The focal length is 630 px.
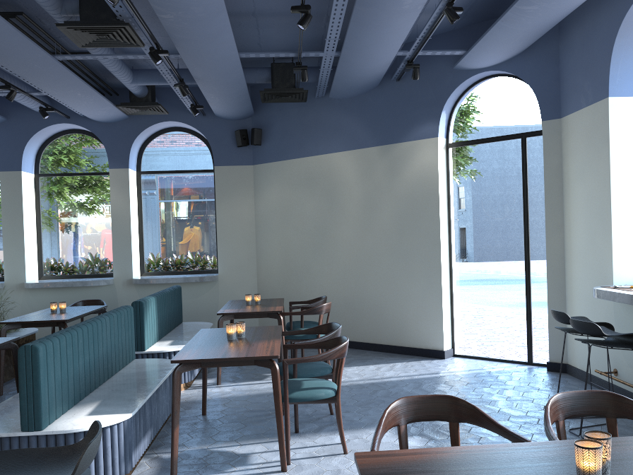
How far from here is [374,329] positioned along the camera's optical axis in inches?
324

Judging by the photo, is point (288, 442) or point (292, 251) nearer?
point (288, 442)

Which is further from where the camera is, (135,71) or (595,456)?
(135,71)

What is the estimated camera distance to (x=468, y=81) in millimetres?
7319

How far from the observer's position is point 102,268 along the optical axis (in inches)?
400

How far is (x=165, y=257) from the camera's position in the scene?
10192 millimetres

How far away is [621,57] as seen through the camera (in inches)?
216

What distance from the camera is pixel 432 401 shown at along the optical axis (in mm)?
2753

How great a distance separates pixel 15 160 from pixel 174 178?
7.70ft

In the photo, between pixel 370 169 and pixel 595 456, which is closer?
pixel 595 456

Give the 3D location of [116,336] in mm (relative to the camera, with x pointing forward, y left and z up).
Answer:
(5203, 1652, -820)

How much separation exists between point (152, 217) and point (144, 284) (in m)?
1.16

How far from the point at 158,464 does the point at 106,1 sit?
3.63 metres

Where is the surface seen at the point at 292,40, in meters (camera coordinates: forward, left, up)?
(7.60, 0.29, 2.37)

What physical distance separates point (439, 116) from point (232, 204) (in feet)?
12.1

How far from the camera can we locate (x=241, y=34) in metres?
7.35

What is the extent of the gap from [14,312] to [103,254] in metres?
1.55

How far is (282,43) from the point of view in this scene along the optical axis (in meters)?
7.70

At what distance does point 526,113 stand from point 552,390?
3.07 m

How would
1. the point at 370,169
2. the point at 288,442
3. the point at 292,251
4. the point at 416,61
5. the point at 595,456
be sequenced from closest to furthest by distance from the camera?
the point at 595,456 → the point at 288,442 → the point at 416,61 → the point at 370,169 → the point at 292,251

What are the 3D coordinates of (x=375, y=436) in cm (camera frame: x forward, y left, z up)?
(245, -23, -78)

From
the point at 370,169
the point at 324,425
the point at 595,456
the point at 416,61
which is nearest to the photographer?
the point at 595,456

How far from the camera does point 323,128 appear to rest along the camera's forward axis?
28.7 ft
